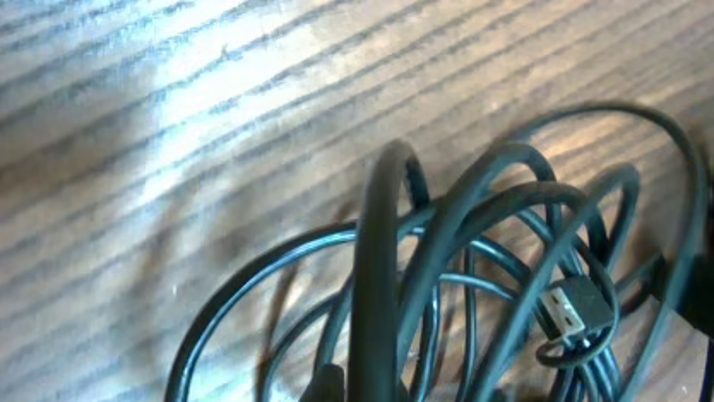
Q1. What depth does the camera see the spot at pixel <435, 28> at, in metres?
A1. 0.166

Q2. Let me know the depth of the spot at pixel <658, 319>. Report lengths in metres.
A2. 0.232

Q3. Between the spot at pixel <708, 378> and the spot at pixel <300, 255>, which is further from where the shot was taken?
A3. spot at pixel <708, 378>

